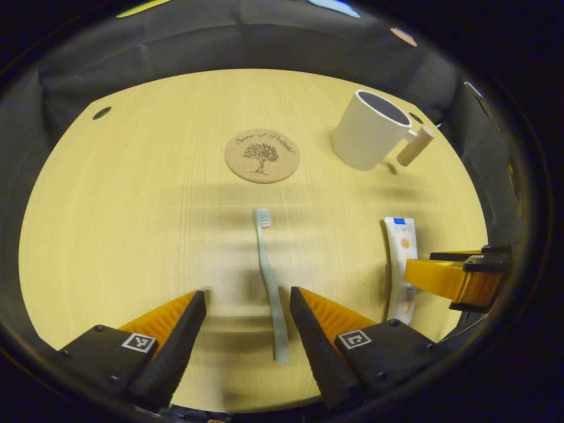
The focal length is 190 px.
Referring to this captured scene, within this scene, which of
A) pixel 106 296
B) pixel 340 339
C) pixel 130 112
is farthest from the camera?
pixel 130 112

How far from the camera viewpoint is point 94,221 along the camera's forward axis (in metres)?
0.14

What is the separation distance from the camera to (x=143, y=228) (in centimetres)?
15.7

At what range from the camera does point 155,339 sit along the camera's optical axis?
5.7 centimetres

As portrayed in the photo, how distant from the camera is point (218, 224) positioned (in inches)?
6.98

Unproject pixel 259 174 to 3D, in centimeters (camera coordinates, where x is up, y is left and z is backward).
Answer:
(4.8, 2.5, -20.6)

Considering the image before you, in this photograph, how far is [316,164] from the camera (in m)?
0.23

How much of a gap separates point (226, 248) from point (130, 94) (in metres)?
0.49

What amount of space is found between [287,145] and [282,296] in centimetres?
20.4

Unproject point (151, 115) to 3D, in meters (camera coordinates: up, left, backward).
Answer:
(0.199, 0.218, -0.225)

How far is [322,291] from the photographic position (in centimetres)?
17.1

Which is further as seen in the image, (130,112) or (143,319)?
(130,112)

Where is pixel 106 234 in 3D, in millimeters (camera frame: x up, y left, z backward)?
(-31, 200, -142)

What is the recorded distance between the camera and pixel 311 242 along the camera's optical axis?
0.19 m

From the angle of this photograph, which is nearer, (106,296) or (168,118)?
(106,296)

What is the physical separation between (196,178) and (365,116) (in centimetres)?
21.3

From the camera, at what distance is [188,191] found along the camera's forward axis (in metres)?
0.18

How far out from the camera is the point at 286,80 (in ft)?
1.10

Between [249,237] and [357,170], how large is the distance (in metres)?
0.18

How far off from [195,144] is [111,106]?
0.34 m

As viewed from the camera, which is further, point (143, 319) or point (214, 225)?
point (214, 225)

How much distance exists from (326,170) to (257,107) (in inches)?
6.61

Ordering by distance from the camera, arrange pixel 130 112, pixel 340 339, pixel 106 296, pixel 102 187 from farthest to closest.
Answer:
pixel 130 112
pixel 102 187
pixel 106 296
pixel 340 339
